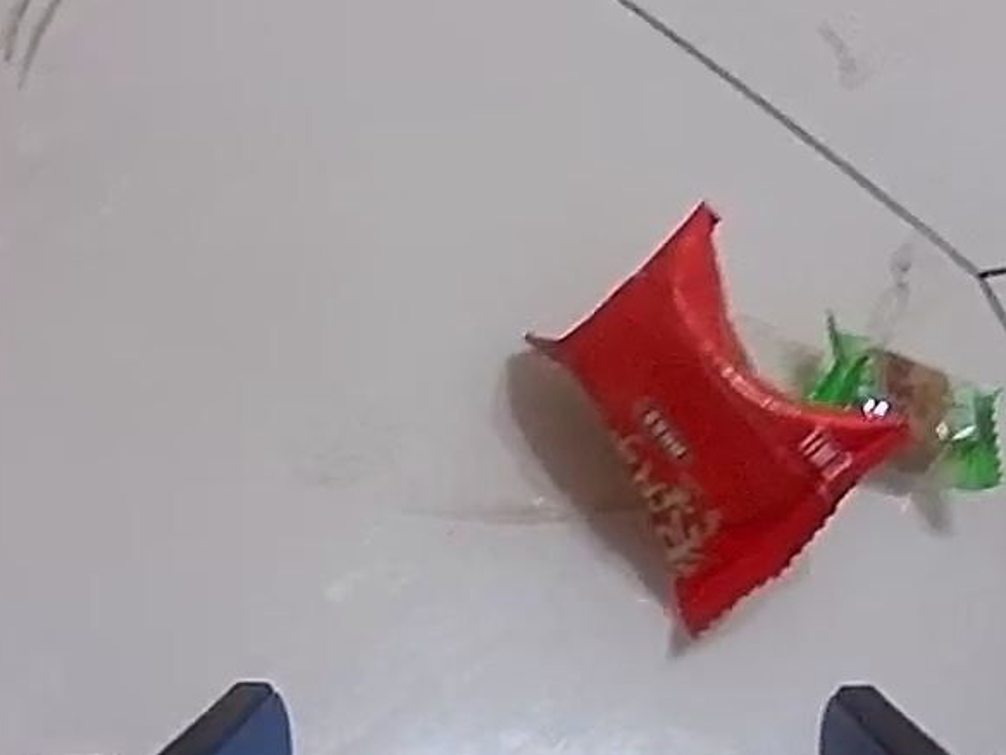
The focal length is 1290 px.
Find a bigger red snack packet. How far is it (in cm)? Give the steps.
Position in the image: (700, 454)
Opposite edges: (609, 293), (810, 543)
Size in pixels = √((810 - 609)² + (543 - 293)²) = 321 px
Physical size ≈ 5.6 cm
Depth = focal length × physical size / size in pixels = 1290 × 5.6 / 321 = 22.5 cm
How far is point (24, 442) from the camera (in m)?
0.22
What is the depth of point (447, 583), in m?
0.22
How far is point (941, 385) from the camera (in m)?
0.26
